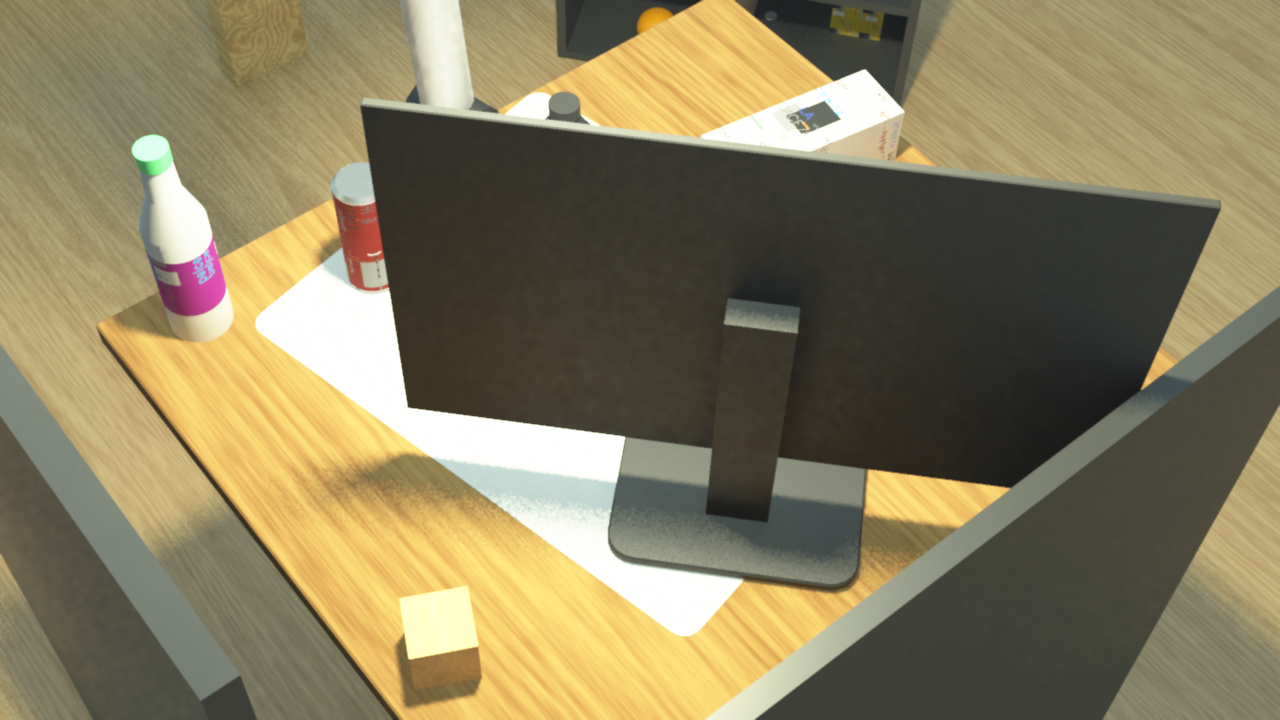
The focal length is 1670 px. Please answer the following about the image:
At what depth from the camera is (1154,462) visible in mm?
1358

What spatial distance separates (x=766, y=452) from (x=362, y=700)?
1076 millimetres

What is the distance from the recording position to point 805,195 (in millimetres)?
1168

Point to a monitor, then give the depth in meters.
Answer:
(764, 318), 1.256 meters

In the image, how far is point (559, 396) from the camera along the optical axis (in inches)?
55.29

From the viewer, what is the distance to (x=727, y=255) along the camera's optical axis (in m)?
1.23

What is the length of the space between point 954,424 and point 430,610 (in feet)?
1.48

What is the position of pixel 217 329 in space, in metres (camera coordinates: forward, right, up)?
(1.580, -0.399, 0.029)

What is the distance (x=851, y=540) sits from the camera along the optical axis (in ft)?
4.77

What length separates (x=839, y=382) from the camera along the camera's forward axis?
1333 millimetres

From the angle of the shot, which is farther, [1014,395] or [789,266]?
[1014,395]

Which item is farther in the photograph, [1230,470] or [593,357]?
[1230,470]

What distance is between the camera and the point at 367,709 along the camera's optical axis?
88.76 inches

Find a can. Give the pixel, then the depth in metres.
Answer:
(359, 227), 1.542 metres

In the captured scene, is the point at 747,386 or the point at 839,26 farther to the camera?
the point at 839,26

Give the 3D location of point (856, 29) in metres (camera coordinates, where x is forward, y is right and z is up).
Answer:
(3.037, 0.393, 0.600)

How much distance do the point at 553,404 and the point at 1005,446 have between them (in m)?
0.38

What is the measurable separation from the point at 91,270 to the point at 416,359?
1495mm

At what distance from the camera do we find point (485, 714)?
53.59 inches
